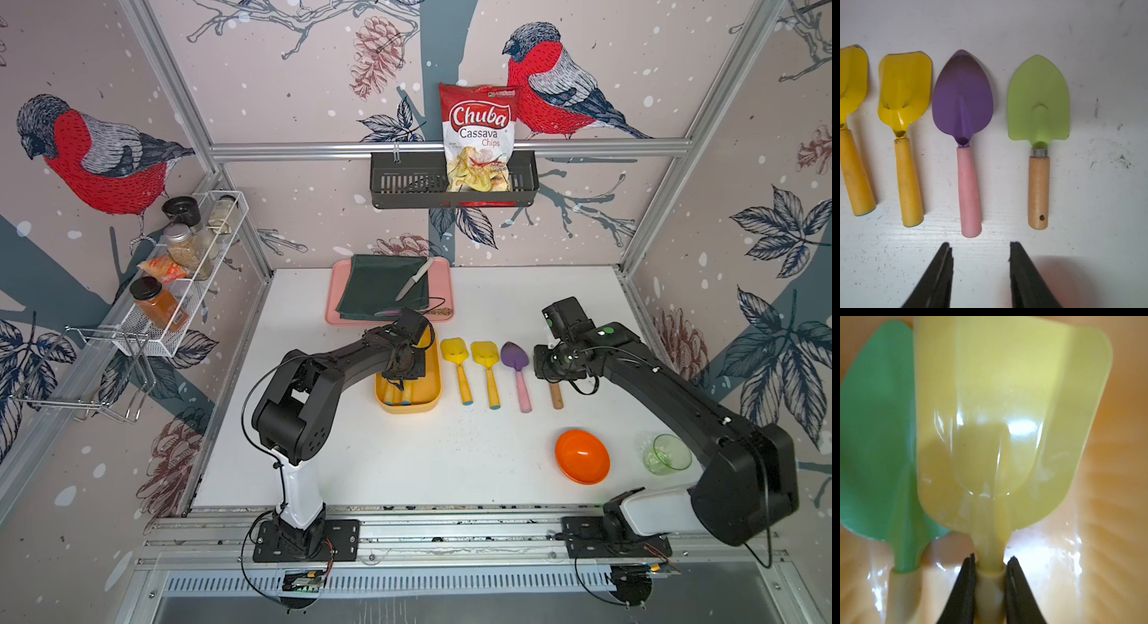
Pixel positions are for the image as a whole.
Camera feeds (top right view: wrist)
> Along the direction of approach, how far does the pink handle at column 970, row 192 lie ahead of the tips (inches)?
About 3.8 in, forward only.
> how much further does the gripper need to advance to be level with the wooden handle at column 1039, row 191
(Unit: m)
Still 0.095 m.
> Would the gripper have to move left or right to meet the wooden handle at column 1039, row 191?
The answer is right.
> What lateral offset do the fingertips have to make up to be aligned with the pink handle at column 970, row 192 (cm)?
About 1.1 cm to the left, I think.
